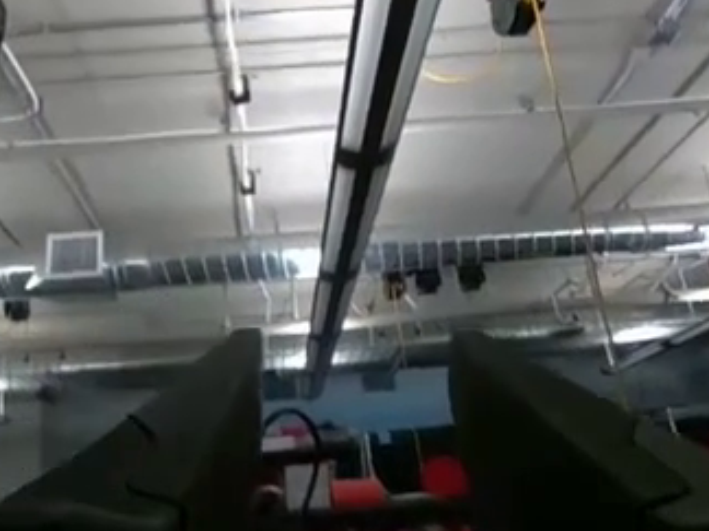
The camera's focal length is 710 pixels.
**Work out which of the point at [661, 158] and the point at [163, 1] is closer to the camera. Tell me briefly.**
I'd say the point at [163, 1].

**Work out how far the point at [123, 88] is from the camera's viewpoint. Answer in centimeters. Tell me briefly.**
Looks like 297 cm.

**Please give distance of the point at [618, 444] from the point at [661, 158]. Answer in centimeters. Tell me briefly.**
My estimate is 425 cm.

**The point at [613, 16] closer than 600 cm to the lens?**
Yes.

**Give me the range from the camera to the point at [167, 130]. Answer in centimeters. Tell me briefly.**
About 330 cm.

**the point at [112, 280] further from lens than the point at [618, 444]**
Yes.

**What distance separates the point at [112, 280] from the point at [163, 1] (centimeters)? Tell me briefly.**
It's about 222 cm.

